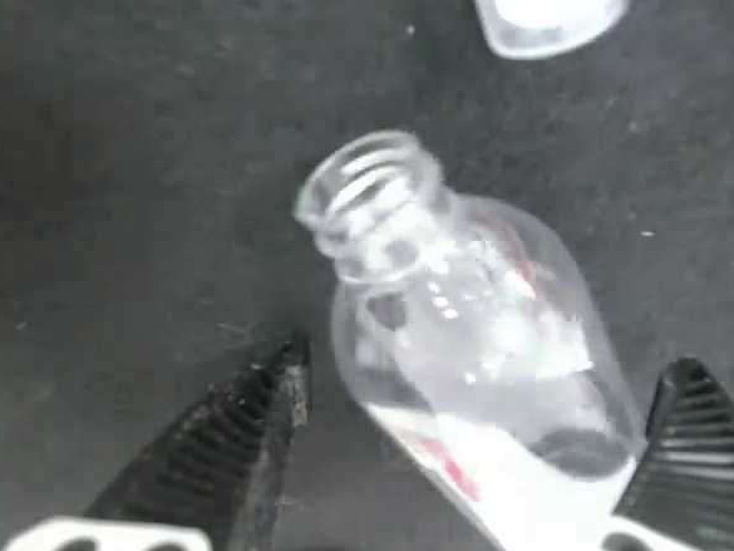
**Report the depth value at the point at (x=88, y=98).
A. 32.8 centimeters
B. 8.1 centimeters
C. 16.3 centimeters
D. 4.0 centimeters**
B.

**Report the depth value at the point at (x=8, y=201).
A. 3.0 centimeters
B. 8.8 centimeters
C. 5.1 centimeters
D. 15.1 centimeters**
B.

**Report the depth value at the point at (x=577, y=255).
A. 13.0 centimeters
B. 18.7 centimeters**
A.

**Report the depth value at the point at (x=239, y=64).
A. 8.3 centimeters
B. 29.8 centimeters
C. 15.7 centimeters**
A.

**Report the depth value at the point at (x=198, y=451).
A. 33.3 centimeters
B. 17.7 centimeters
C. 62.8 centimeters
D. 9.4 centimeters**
D.

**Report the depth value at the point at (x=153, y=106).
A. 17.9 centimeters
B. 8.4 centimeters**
B.

